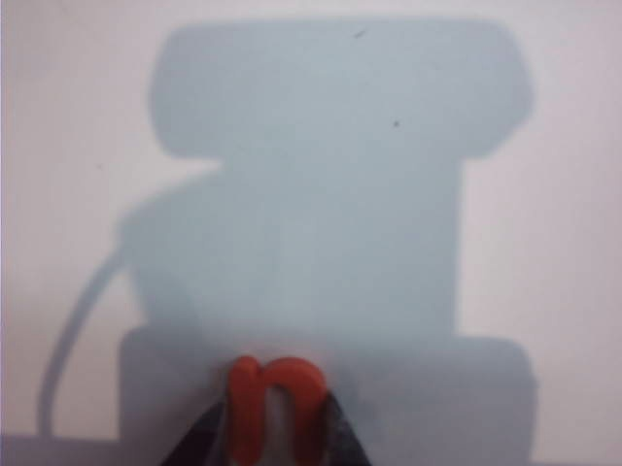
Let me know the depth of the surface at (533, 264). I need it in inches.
3.7 inches

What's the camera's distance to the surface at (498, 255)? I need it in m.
0.094 metres

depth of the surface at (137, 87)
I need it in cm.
9.6 centimetres

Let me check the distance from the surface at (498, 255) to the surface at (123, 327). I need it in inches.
3.4 inches

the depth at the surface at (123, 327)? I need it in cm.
10.2 centimetres

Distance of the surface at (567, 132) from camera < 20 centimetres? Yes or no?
yes

